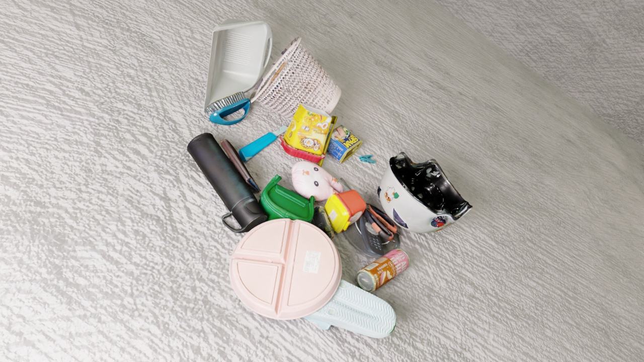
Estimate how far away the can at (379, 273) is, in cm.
108.6
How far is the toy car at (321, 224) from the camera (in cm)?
110.2
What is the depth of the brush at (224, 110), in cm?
120.6
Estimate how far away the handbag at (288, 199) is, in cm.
107.2
